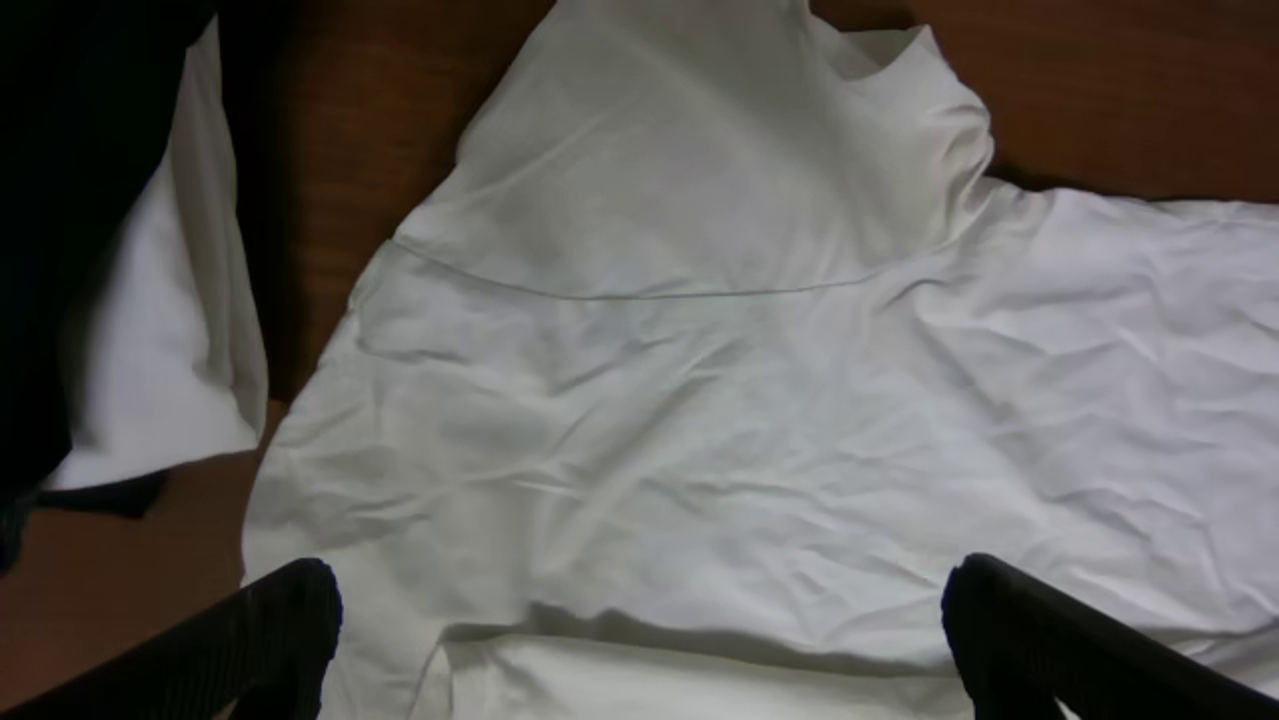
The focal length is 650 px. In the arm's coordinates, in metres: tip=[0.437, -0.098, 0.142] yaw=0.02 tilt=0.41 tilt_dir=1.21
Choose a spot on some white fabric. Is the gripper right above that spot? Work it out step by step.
White fabric: at (748, 367)
Where the gripper would land: (579, 422)
Offset right in the picture ≈ 0.064 m
Offset up in the picture ≈ 0.020 m
Picture right, in the arm's axes = (cos(yaw), sin(yaw)) = (cos(0.02), sin(0.02)) = (1.000, 0.020)
Picture up, in the arm's axes = (-sin(yaw), cos(yaw)) = (-0.020, 1.000)
Move = offset right × picture right + offset up × picture up = 0.064 × (1.000, 0.020) + 0.020 × (-0.020, 1.000) = (0.064, 0.021) m
New position = tip + move = (0.437, -0.098) + (0.064, 0.021) = (0.501, -0.077) m
Distance to move = √(0.064² + 0.021²) = 0.067 m
Lined up (within 0.02 m)? 0.067 ≥ 0.02, so no
